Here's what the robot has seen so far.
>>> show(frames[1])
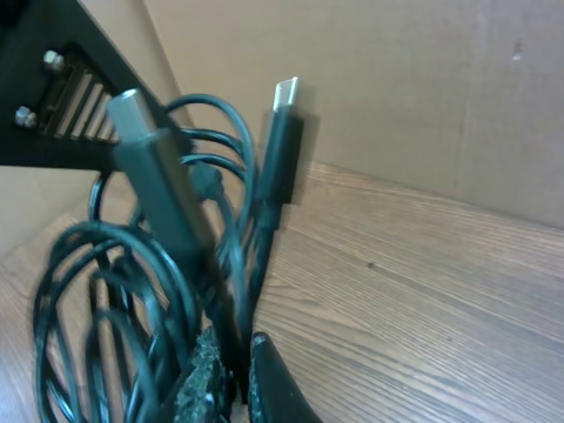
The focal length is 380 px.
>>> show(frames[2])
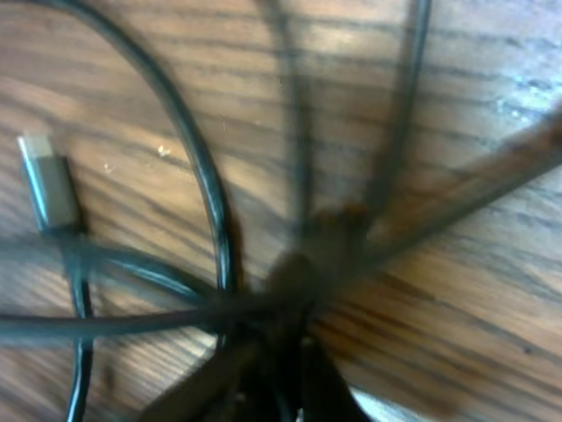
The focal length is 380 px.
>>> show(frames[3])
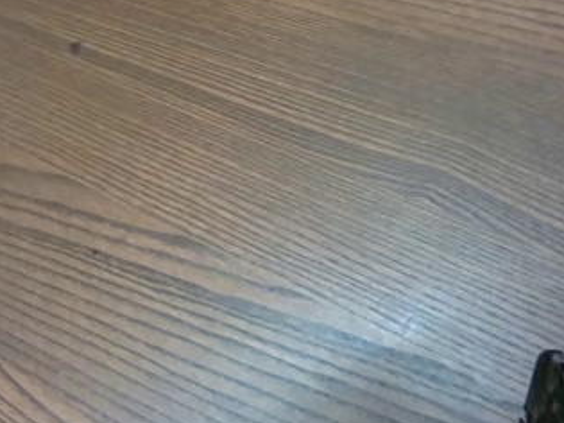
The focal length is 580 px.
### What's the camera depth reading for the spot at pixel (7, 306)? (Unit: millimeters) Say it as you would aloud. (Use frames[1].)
six hundred seventy millimetres

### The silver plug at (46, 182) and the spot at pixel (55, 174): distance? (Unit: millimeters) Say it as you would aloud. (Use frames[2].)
four millimetres

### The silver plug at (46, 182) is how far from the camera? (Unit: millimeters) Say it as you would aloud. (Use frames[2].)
one hundred fourteen millimetres

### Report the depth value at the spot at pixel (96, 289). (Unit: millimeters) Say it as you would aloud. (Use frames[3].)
three hundred sixty-four millimetres

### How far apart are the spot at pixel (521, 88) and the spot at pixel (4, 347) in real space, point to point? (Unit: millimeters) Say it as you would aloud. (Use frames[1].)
eight hundred thirty-three millimetres

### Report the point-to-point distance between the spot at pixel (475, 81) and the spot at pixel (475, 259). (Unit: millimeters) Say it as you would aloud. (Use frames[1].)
two hundred twenty-one millimetres

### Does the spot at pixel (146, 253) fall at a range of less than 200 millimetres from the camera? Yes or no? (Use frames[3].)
no

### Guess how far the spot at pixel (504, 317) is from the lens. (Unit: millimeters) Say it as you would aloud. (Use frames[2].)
eighty-three millimetres

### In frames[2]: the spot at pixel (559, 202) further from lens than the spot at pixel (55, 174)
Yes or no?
no

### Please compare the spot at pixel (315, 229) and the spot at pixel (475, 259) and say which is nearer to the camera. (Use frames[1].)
the spot at pixel (475, 259)

